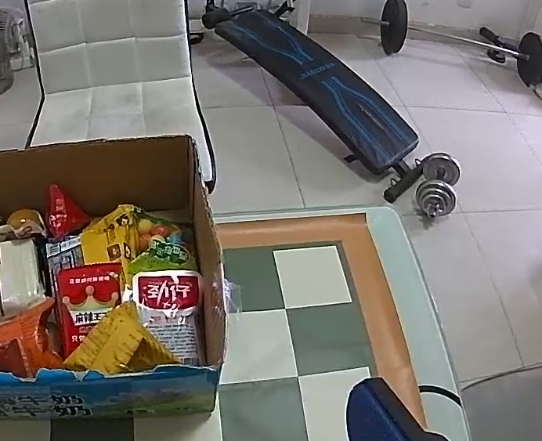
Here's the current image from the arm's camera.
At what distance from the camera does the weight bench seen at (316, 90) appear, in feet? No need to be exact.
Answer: 6
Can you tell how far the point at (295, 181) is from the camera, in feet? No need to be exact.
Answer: 5
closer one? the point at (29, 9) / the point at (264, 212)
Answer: point at (264, 212)
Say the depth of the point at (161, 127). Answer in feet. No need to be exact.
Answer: 4
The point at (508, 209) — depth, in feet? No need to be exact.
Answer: 6
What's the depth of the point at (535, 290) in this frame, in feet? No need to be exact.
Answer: 5
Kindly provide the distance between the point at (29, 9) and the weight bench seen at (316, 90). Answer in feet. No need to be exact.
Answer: 3
